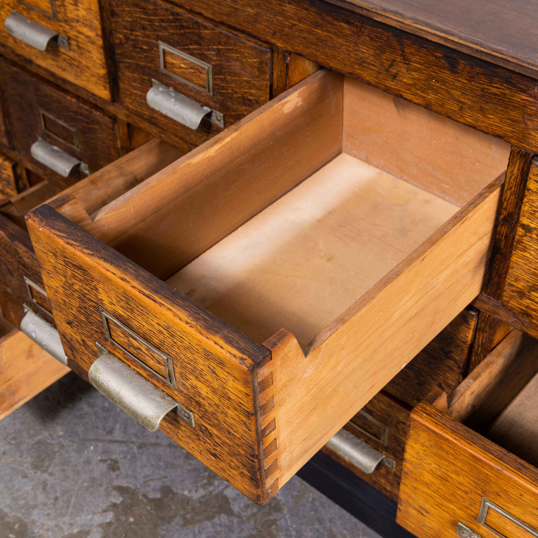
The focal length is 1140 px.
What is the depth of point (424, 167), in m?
1.008
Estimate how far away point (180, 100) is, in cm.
105.3
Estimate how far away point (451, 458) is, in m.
0.834
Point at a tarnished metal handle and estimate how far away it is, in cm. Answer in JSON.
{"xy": [133, 391], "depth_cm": 81.4}
